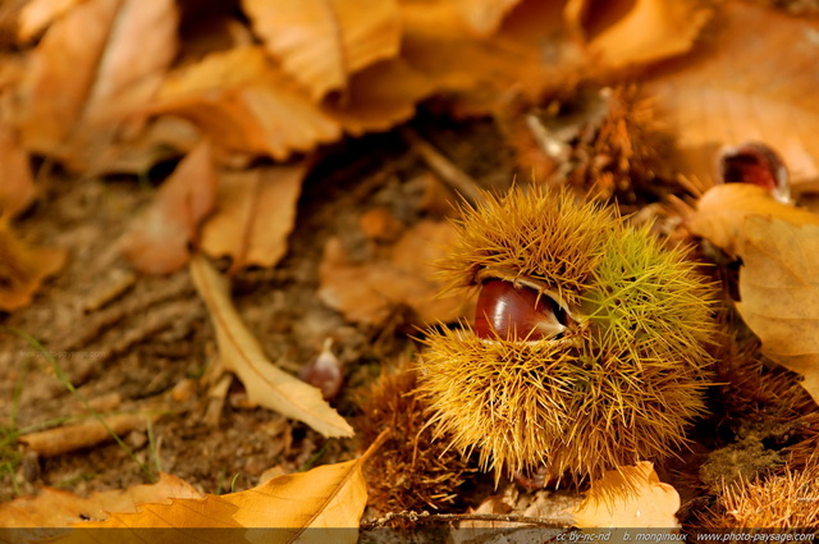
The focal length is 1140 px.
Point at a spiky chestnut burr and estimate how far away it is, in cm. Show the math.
Pixel: (567, 339)
Edge pixels: (475, 211), (654, 457)
Apparent span = √((654 - 475)² + (457 - 211)²) = 304 px
True span ≈ 6.6 cm
Distance from the camera = focal length × true span / apparent span = 1140 × 6.6 / 304 = 24.8 cm
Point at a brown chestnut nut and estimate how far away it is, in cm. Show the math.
Pixel: (515, 312)
Edge pixels: (477, 305), (564, 325)
Apparent span = √((564 - 477)² + (325 - 305)²) = 89 px
True span ≈ 2.0 cm
Distance from the camera = focal length × true span / apparent span = 1140 × 2.0 / 89 = 25.6 cm
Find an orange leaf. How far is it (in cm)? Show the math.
Pixel: (245, 105)
Edge pixels: (168, 80), (339, 136)
Apparent span = √((339 - 168)² + (136 - 80)²) = 180 px
True span ≈ 5.5 cm
Distance from the camera = focal length × true span / apparent span = 1140 × 5.5 / 180 = 34.8 cm
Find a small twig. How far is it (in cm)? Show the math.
Pixel: (463, 517)
Edge pixels: (361, 525), (568, 528)
Apparent span = √((568 - 361)² + (528 - 525)²) = 207 px
True span ≈ 4.8 cm
Distance from the camera = focal length × true span / apparent span = 1140 × 4.8 / 207 = 26.4 cm
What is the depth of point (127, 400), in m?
0.31
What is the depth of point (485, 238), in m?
0.26
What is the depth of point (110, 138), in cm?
37.4
